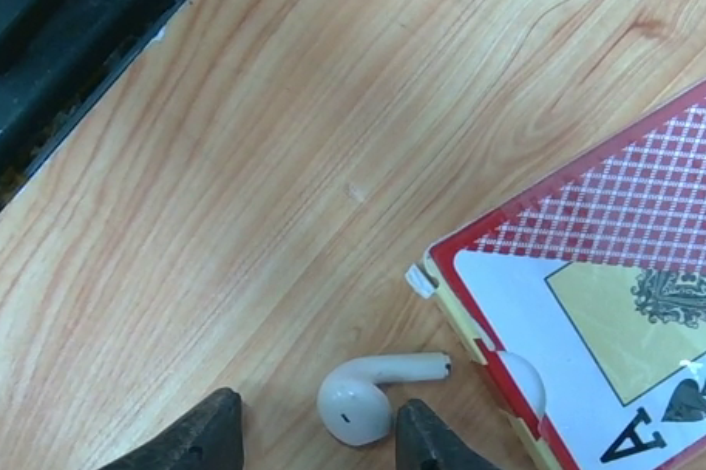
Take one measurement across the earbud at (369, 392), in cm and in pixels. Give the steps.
Real span ~ 2.5 cm
Endpoints: (329, 432), (409, 354)
Span in the image = sqrt((409 - 329)**2 + (432 - 354)**2) = 112 px
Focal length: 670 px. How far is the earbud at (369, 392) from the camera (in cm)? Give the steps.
Depth = focal length * real span / span in the image = 670 * 2.5 / 112 = 15.0 cm
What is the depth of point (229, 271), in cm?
15.4
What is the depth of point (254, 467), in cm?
15.3
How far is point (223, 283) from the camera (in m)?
0.153
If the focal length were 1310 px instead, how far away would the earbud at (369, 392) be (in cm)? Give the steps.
Depth = focal length * real span / span in the image = 1310 * 2.5 / 112 = 29.2 cm
